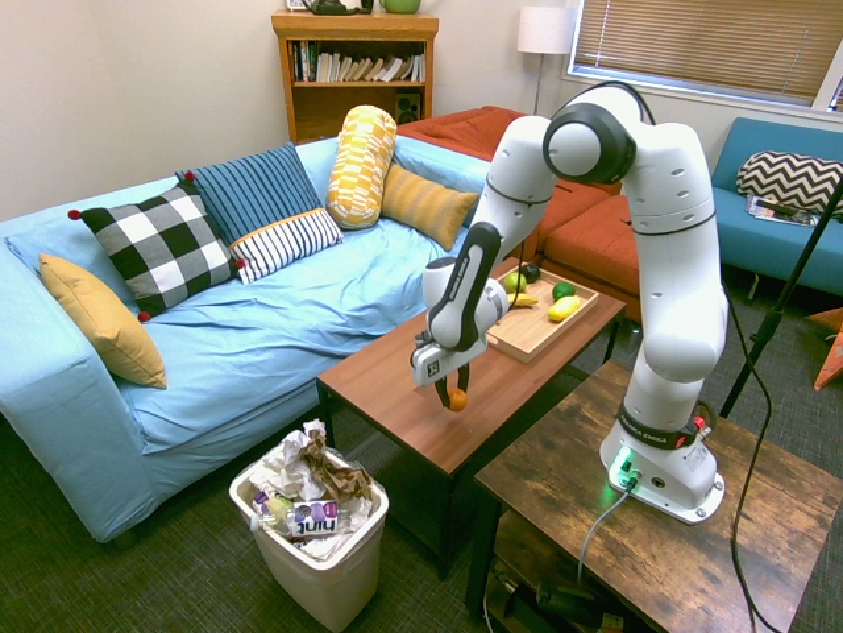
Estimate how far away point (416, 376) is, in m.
1.093
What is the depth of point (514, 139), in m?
0.807
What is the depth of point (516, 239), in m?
0.867
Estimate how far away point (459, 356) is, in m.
1.141
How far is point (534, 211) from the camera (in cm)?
85.1
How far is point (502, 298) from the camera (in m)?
1.005
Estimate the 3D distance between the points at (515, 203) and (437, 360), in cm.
39.9
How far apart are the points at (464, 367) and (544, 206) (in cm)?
44.3
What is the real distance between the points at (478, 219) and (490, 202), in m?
0.034
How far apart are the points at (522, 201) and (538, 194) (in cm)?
2.6
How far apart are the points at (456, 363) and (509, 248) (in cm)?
35.4
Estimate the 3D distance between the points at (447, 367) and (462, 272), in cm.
29.6
